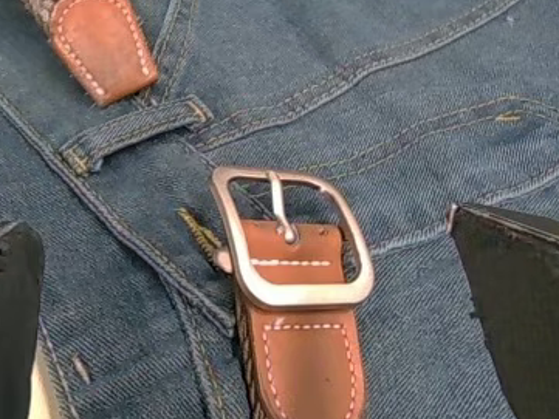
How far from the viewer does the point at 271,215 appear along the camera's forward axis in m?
0.173

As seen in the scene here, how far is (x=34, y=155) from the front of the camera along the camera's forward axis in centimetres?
18.9

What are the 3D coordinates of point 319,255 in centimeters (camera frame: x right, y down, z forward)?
(1.0, 1.2, 16.6)

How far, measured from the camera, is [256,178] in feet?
0.573

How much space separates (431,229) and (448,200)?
1.4 centimetres

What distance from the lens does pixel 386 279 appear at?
0.185m

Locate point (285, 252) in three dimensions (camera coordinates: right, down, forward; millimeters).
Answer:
(1, 11, 161)

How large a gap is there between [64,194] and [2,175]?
0.076 feet

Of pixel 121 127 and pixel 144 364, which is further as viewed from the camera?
pixel 121 127

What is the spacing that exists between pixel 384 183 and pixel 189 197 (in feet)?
0.215

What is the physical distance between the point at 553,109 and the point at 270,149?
115 mm

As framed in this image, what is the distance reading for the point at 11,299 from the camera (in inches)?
3.21

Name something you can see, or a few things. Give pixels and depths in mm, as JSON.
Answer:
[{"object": "silver buckle", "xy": [291, 237], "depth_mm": 164}]

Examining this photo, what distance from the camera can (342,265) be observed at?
6.77 inches

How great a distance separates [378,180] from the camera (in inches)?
8.20

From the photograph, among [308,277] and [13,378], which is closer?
[13,378]

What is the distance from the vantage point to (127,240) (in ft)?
0.561

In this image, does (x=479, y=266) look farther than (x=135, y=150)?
No
